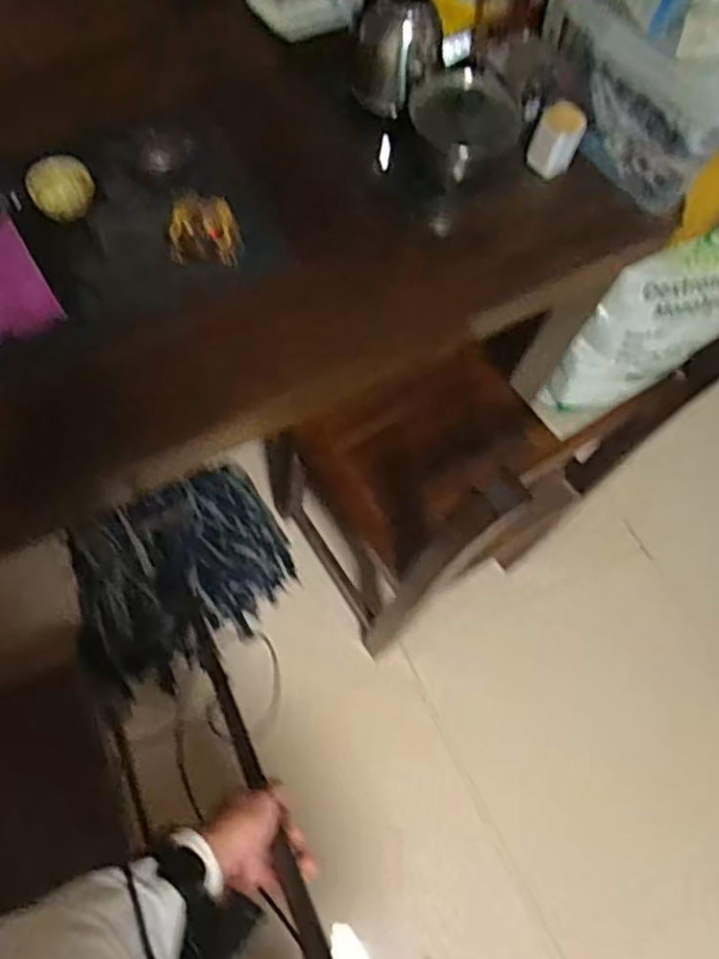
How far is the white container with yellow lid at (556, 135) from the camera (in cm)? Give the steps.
Edge pixels: (572, 102), (538, 176)
Real size ≈ 11.7 cm
Apparent size = sqrt((572 - 538)^2 + (176 - 102)^2) = 81 px
Focal length ≈ 720 px
Depth = focal length * real size / apparent size = 720 * 11.7 / 81 = 104.0 cm
